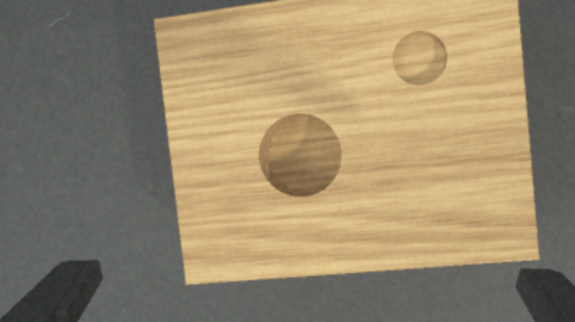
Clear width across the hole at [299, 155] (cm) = 2.6
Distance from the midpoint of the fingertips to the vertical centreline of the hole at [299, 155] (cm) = 2.4
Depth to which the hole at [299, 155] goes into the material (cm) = 1.6
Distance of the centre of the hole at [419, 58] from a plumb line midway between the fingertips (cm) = 5.8
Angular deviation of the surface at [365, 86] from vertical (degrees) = 90
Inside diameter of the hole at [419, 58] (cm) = 1.6
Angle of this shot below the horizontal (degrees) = 81
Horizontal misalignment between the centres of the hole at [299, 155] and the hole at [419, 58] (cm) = 4.6
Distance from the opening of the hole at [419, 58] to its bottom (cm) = 0.4
